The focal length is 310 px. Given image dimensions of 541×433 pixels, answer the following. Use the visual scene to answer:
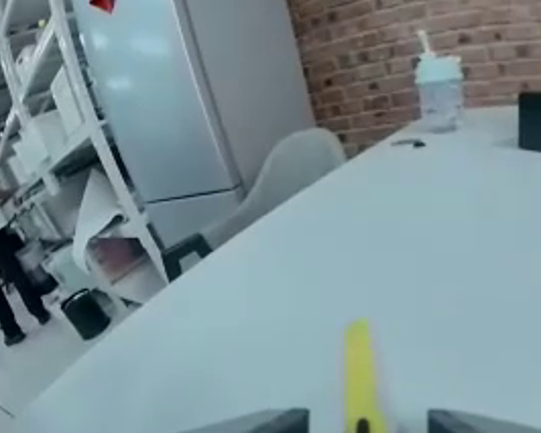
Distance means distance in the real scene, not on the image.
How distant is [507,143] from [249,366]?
48.1cm

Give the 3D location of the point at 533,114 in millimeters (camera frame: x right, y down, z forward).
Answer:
(331, -150, 304)

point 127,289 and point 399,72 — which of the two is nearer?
point 399,72

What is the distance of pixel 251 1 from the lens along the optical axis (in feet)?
3.126

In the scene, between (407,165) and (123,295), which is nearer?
(407,165)

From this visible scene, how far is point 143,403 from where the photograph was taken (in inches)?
6.53

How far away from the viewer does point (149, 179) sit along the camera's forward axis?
1124mm

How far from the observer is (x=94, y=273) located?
1.963 metres

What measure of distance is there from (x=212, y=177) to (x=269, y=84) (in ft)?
1.224

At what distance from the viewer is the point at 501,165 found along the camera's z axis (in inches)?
12.14

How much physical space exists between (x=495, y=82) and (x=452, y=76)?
53.1 centimetres

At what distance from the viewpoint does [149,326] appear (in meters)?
0.243

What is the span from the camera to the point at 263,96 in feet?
3.294

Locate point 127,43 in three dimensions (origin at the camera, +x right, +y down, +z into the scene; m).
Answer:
(-0.441, -0.504, 0.889)

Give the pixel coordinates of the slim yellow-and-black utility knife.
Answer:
[363, 379]

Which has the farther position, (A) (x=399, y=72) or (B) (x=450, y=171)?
(A) (x=399, y=72)

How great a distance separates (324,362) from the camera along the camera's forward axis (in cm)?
14.6

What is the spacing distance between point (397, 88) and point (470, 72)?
27.2cm
